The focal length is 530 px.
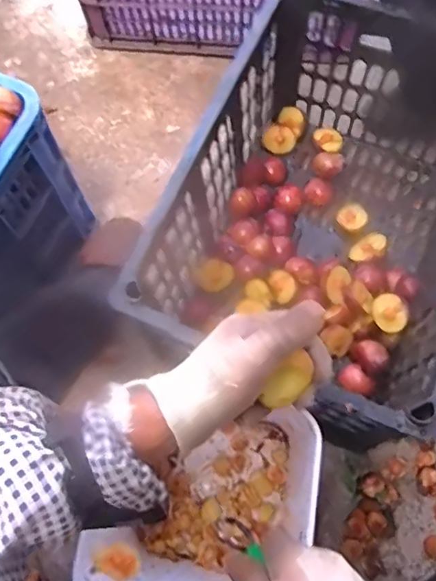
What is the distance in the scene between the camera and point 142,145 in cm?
95.7

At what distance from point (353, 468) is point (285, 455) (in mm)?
98

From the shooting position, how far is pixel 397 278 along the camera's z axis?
76.8 centimetres

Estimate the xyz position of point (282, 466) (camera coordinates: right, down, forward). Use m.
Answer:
(0.088, 0.241, 0.743)

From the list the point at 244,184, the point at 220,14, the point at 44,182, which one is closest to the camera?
the point at 44,182

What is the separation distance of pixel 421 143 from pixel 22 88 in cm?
60.7

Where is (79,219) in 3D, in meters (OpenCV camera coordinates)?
(-0.218, -0.113, 0.836)

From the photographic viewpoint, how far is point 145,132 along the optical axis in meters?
0.967

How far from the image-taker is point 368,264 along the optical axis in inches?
30.53

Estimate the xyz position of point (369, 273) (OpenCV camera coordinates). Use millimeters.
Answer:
(218, -26, 764)

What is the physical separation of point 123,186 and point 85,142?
118 millimetres

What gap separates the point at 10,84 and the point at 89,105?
0.383 m

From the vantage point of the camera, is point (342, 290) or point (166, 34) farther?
point (166, 34)

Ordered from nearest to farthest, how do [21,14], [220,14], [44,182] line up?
1. [44,182]
2. [220,14]
3. [21,14]

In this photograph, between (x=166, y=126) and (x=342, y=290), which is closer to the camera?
(x=342, y=290)

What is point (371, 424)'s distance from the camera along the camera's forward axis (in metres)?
0.752

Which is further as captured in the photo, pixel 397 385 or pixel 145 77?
pixel 145 77

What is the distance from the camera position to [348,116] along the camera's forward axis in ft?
2.851

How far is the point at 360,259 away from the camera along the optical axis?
30.83 inches

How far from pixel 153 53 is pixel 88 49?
12.7cm

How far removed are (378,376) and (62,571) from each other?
1.666 feet

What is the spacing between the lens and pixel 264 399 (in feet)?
1.261

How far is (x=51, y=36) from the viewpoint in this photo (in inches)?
40.97
